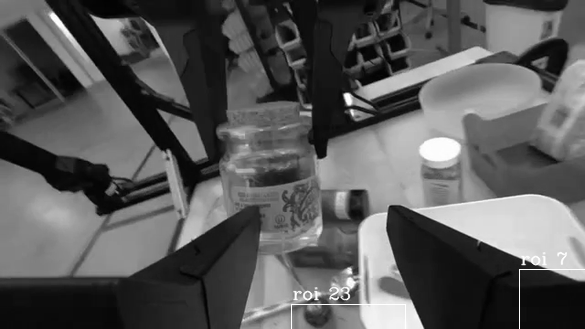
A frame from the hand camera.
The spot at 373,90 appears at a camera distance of 73 cm.
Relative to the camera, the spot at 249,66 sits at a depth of 262 cm.
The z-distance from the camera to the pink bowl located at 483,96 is 54 cm.
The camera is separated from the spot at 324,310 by 34 cm.
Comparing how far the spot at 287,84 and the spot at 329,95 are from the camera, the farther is the spot at 287,84.
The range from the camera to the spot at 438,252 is 7 cm.
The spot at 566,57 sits 55 cm from the camera.
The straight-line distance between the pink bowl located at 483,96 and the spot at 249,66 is 234 cm.
